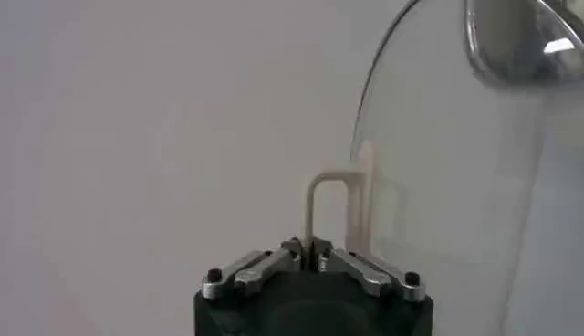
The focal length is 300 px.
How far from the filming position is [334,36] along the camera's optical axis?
47.7cm

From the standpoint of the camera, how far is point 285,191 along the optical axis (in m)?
0.52

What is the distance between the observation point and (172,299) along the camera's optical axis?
567mm

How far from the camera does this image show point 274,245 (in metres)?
0.54

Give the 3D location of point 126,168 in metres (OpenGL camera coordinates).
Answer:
(-0.289, 0.000, -0.530)

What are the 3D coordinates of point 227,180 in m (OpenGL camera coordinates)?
(-0.109, -0.021, -0.526)

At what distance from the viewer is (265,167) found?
1.702 feet

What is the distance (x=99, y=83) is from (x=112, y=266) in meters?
0.33

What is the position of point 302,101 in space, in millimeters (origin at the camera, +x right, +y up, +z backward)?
(21, 110, -497)

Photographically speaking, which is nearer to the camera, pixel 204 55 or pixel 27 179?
pixel 204 55

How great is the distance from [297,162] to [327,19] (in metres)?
0.23

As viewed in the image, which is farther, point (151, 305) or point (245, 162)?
point (151, 305)

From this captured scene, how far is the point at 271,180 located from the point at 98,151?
1.018 ft

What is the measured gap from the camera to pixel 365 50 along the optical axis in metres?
0.48

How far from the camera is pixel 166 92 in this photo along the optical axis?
505mm

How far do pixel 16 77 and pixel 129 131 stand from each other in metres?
0.21

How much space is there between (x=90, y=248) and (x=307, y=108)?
1.561 feet

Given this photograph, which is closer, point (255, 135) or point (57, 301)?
point (255, 135)

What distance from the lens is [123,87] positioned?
506mm

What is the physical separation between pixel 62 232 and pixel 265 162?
402mm

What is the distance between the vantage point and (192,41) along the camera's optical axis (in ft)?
1.61
